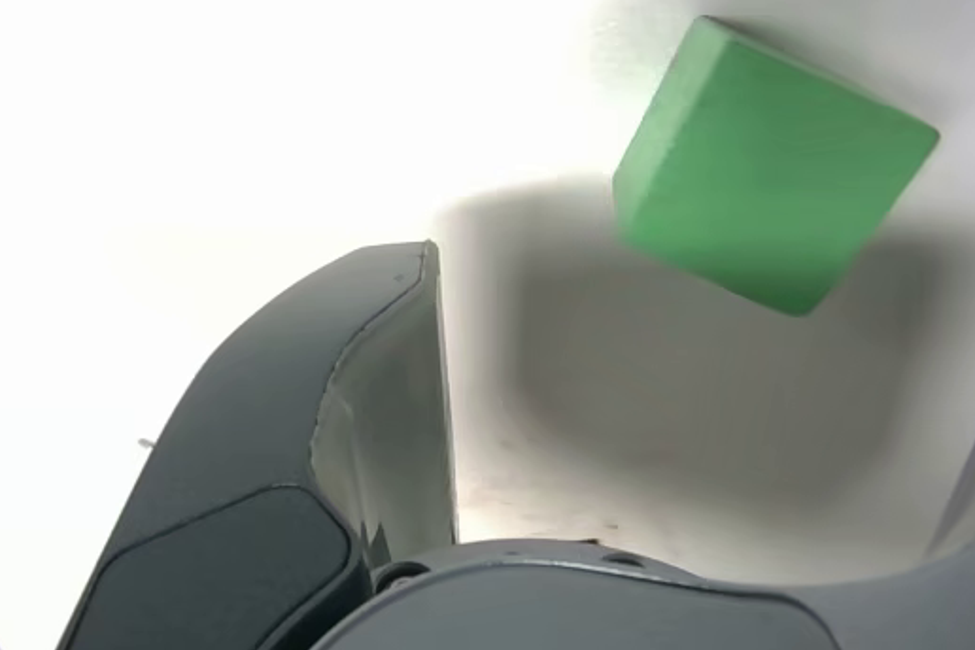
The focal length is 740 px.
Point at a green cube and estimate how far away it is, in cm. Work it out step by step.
Pixel: (762, 167)
Edge pixels: (715, 279), (819, 71)
Apparent size = sqrt((819 - 715)^2 + (279 - 71)^2) = 233 px
Actual size ≈ 3.8 cm
Distance from the camera = focal length * actual size / apparent size = 740 * 3.8 / 233 = 12.1 cm
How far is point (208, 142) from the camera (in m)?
0.19
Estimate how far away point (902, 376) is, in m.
0.18
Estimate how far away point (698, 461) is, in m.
0.20
